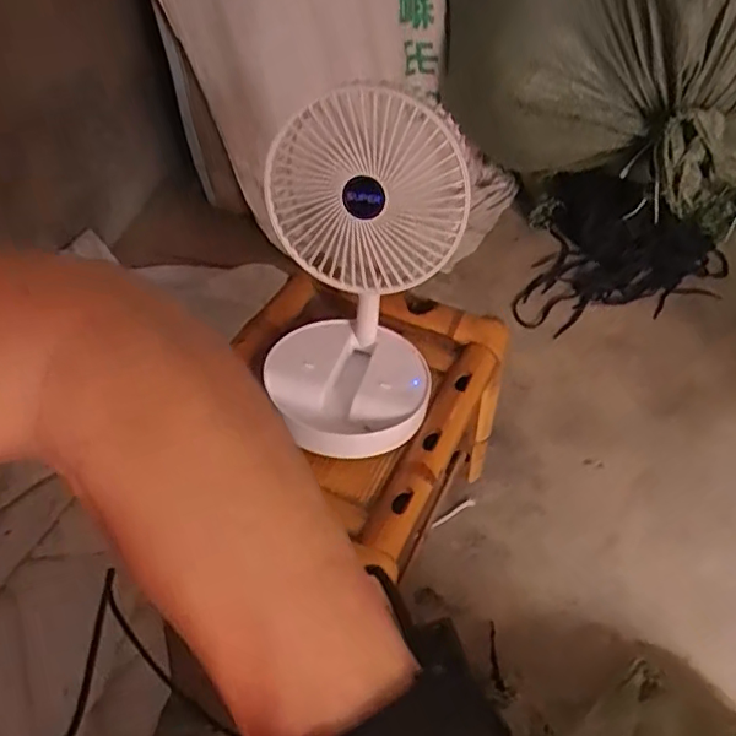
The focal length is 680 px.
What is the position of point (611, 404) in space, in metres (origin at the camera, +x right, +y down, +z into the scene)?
(0.369, 0.055, 1.036)

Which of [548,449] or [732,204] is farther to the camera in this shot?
[732,204]

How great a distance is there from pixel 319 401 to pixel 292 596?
47.3cm

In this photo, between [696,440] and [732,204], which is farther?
[732,204]

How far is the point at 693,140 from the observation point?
3.137 ft

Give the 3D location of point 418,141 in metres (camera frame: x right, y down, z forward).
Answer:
(0.037, -0.166, 0.501)

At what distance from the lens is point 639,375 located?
107.5 cm

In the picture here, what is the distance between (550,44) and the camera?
102.5 cm

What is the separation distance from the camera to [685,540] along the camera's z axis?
876mm

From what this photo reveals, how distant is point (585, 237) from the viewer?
126.6 cm

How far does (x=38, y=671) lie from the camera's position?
2.357 feet

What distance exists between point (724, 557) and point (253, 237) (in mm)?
1103

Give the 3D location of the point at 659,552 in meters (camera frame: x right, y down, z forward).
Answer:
(0.366, 0.232, 0.860)

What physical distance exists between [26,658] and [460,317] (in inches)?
23.01

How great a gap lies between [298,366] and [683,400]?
662 millimetres

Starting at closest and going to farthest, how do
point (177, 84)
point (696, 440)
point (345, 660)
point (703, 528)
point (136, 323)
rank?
point (345, 660), point (136, 323), point (703, 528), point (696, 440), point (177, 84)

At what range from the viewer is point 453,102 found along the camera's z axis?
1278 millimetres

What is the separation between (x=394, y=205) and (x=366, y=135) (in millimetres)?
58

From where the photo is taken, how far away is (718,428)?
1.007 metres

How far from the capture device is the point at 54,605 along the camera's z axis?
2.432 ft

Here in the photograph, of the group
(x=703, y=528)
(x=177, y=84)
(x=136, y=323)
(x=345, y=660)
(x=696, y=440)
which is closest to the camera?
(x=345, y=660)

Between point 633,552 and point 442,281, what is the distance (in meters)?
0.558

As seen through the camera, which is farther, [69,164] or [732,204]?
[732,204]
